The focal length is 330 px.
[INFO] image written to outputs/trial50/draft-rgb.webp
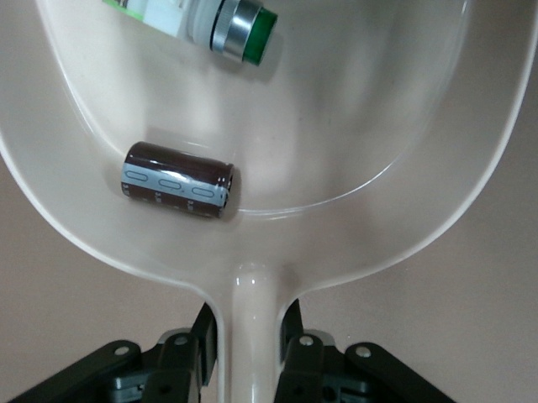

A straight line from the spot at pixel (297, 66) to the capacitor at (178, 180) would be 0.091 meters long.
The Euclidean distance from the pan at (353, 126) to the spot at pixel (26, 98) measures 0.163 meters.
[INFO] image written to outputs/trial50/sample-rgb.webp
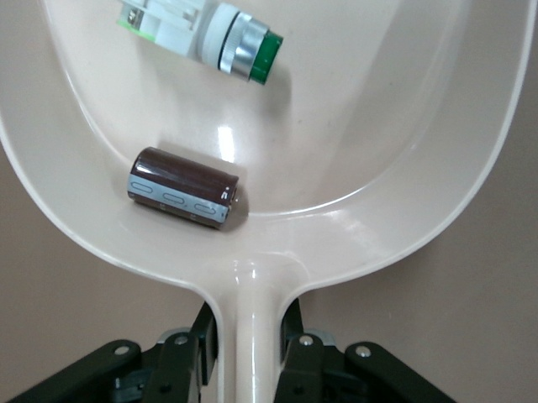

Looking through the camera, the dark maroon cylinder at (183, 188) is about 0.241 meters away.
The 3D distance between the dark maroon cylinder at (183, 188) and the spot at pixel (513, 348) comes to 0.288 meters.
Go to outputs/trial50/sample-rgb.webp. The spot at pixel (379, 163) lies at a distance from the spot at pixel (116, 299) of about 0.257 meters.
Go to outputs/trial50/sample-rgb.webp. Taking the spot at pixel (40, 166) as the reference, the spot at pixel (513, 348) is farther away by 0.053 meters.
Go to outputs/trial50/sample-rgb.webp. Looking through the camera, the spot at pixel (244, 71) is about 0.228 meters away.
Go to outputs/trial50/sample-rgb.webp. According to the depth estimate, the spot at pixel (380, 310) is 0.267 meters from the camera.
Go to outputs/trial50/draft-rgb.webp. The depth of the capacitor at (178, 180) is 0.178 meters.
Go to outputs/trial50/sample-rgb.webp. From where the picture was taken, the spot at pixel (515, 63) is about 0.200 meters away.
